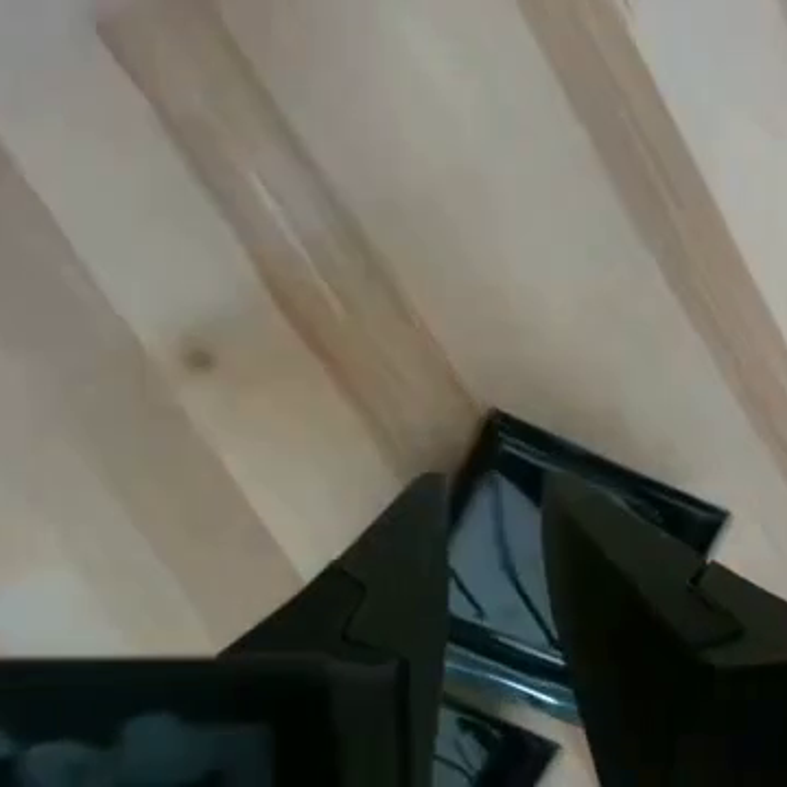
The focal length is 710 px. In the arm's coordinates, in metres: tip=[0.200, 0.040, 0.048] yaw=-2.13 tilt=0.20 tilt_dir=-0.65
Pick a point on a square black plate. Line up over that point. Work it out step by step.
Square black plate: at (503, 547)
Going straight down, the gripper lands at: (482, 432)
Error right in the image ≈ 0.005 m
Error up in the image ≈ -0.027 m
Image right, in the arm's axes = (cos(yaw), sin(yaw)) = (cos(-2.13), sin(-2.13)) = (-0.531, -0.848)
Image up, in the arm's axes = (-sin(yaw), cos(yaw)) = (0.848, -0.531)
Move = error right × image right + error up × image up = 0.005 × (-0.531, -0.848) + (-0.027) × (0.848, -0.531) = (-0.026, 0.010) m
New position = tip + move = (0.200, 0.040) + (-0.026, 0.010) = (0.174, 0.050) m
Length of the move = √((-0.026)² + 0.010²) = 0.028 m
Already lined up (within 0.02 m)? 0.028 ≥ 0.02, so no
